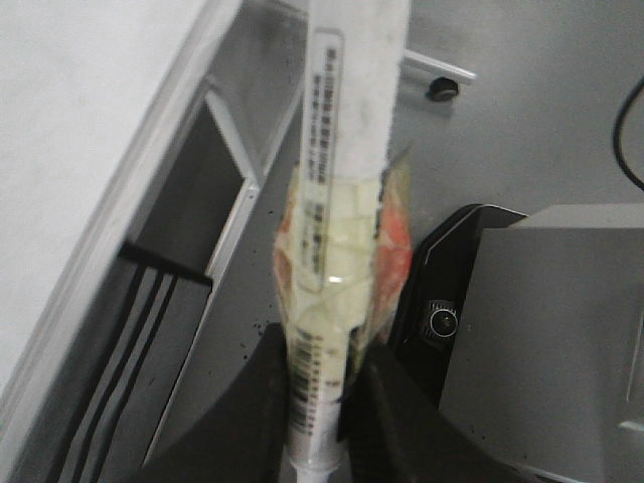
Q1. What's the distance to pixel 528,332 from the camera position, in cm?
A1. about 67.1 cm

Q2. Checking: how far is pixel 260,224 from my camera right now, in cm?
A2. about 106.5 cm

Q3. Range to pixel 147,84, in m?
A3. about 0.252 m

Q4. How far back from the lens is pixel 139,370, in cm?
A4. about 44.2 cm

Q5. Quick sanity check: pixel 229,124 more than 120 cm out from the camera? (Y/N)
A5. N

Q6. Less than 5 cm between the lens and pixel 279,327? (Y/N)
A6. N

